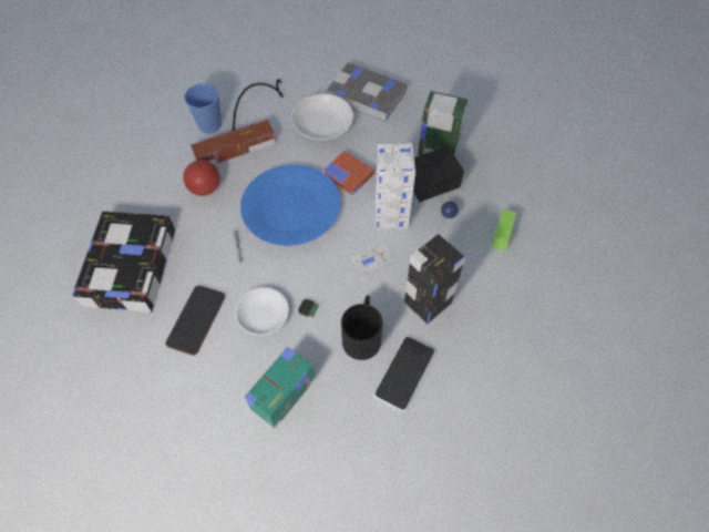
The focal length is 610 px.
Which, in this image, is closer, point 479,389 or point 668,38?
point 479,389

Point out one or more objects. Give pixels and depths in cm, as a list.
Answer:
- block [503,229]: 133.7 cm
- plate [290,205]: 141.6 cm
- box [394,185]: 124.8 cm

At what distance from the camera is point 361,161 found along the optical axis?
1487 mm

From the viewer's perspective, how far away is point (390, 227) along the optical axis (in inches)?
54.36

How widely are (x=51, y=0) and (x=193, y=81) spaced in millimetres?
571

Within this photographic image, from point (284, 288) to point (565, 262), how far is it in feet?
2.021

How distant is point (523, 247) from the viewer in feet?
4.463

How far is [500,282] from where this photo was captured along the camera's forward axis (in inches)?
51.84

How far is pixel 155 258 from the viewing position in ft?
4.206

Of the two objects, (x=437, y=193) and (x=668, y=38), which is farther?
(x=668, y=38)

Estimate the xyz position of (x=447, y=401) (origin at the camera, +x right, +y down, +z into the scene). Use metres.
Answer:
(0.179, 0.262, 1.184)

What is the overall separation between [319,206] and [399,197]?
218 millimetres

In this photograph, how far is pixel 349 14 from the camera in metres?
1.760

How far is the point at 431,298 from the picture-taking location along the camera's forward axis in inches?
46.15

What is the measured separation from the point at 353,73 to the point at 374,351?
77.4cm

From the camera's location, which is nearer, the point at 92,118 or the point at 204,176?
the point at 204,176

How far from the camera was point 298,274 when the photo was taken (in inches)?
52.31

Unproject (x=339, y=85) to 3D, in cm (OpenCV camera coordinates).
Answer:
(-3.8, -46.3, 157.5)
